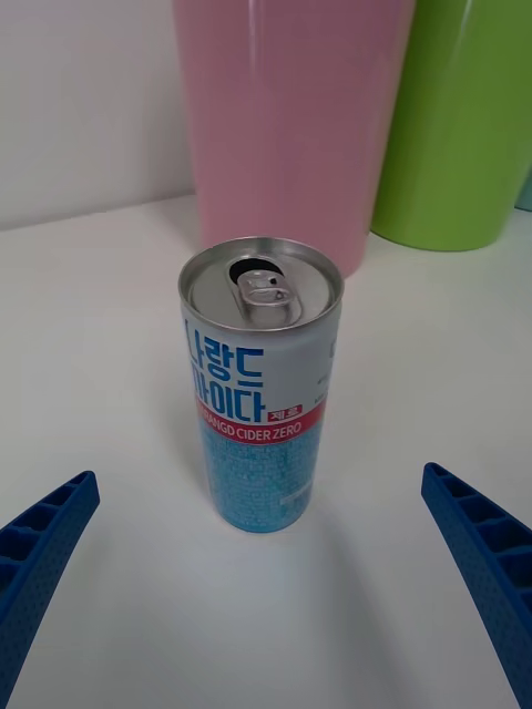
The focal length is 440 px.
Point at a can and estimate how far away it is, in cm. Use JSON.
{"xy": [261, 336], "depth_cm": 12.1}
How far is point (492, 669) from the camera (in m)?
0.162
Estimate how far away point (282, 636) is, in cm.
16.9
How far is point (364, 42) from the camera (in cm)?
24.6
